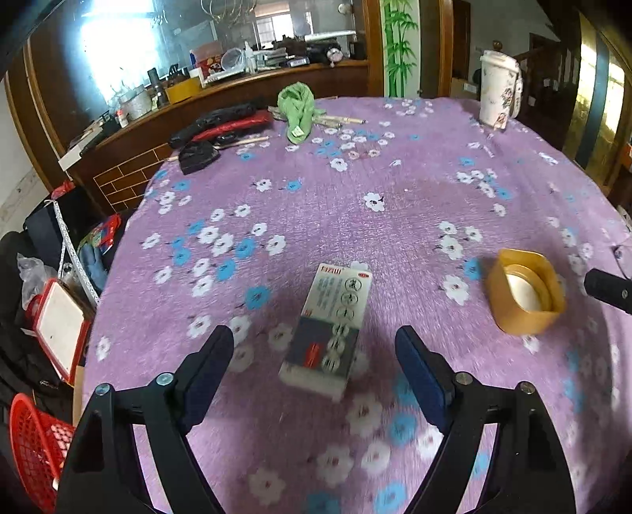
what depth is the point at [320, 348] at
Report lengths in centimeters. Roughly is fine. Approximately 12 cm.
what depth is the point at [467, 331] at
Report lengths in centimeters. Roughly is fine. Approximately 15 cm.
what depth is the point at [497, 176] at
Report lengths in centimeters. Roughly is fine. Approximately 26 cm.
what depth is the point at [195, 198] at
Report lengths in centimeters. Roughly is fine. Approximately 29 cm.
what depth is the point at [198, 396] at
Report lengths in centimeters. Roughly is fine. Approximately 7 cm.
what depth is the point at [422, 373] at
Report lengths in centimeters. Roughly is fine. Approximately 8 cm.
